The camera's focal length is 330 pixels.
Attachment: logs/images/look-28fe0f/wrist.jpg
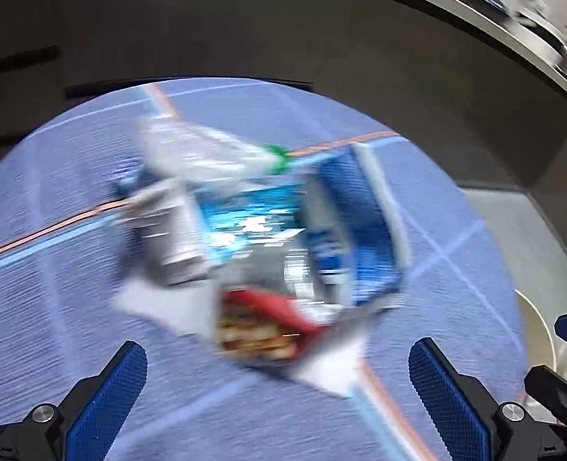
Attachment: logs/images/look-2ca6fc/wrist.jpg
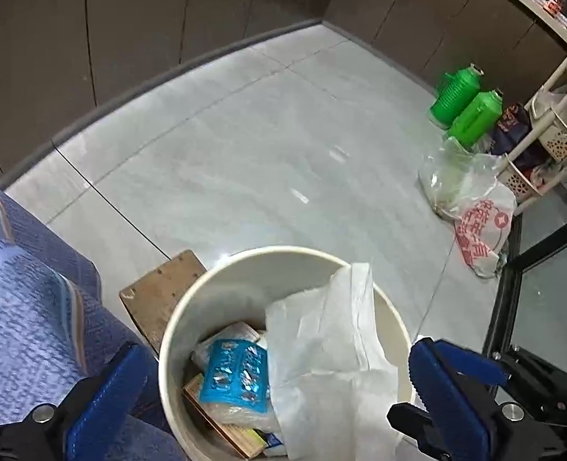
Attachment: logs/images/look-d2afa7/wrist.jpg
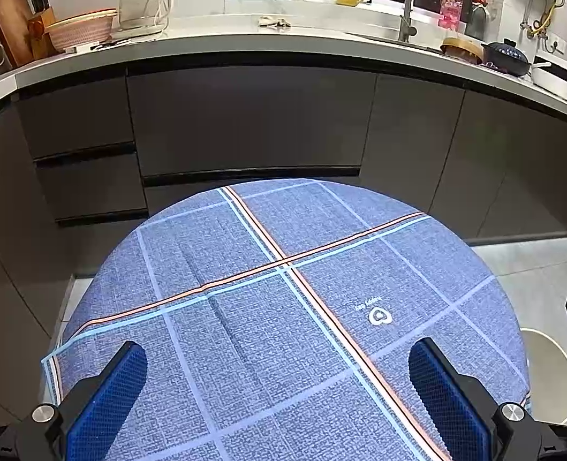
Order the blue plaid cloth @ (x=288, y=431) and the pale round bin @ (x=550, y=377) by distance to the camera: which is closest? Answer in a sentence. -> It looks like the blue plaid cloth is nearer.
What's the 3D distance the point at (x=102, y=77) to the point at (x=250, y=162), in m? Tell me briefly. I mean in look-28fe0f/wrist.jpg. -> roughly 0.658 metres
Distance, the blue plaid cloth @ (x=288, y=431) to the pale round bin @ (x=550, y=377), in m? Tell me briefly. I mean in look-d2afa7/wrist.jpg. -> Straight line: 0.526 metres.
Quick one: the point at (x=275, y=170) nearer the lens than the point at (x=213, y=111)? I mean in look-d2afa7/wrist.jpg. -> No.
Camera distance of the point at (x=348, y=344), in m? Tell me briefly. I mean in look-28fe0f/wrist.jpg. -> Close to 0.208 metres.
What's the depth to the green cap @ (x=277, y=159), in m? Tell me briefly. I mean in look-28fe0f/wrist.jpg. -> 0.255 metres from the camera.
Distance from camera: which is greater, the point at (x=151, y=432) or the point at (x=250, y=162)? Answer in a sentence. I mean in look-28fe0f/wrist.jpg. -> The point at (x=250, y=162) is the farther one.
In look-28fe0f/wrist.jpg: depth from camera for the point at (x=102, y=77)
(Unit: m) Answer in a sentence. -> The depth is 0.648 metres.
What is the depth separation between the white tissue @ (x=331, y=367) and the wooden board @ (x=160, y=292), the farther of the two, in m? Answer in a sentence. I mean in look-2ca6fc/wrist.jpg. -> The gap is 0.231 metres.
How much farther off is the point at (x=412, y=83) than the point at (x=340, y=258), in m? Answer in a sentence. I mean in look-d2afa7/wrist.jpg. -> It's 0.422 metres farther away.
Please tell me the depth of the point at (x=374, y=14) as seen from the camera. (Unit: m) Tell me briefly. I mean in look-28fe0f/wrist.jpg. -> Maybe 0.703 metres.
